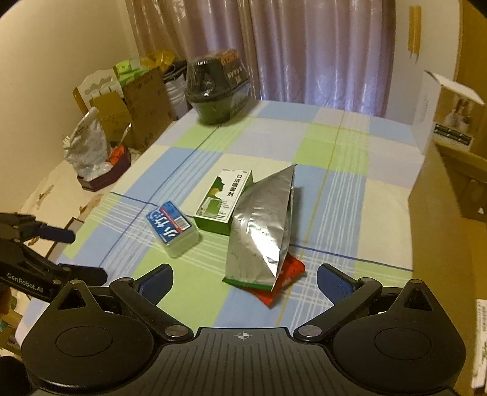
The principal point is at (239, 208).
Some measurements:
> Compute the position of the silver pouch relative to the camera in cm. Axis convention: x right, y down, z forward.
(2.5, 1.7, 26.4)
